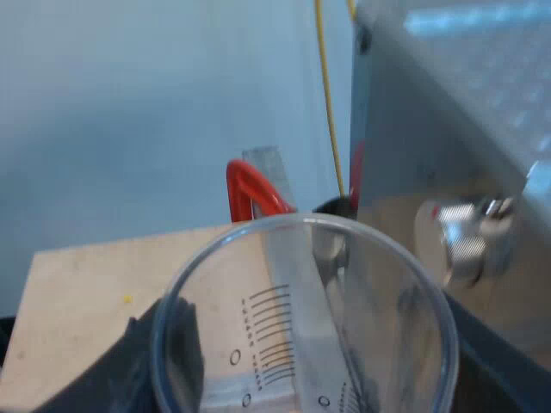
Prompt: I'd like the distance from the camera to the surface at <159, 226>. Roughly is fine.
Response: That's 1.25 metres.

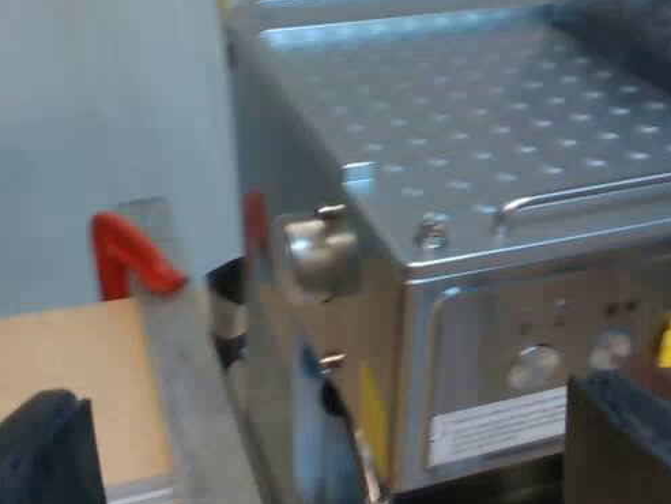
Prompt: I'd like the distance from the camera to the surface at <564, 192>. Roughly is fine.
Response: That's 0.27 metres.

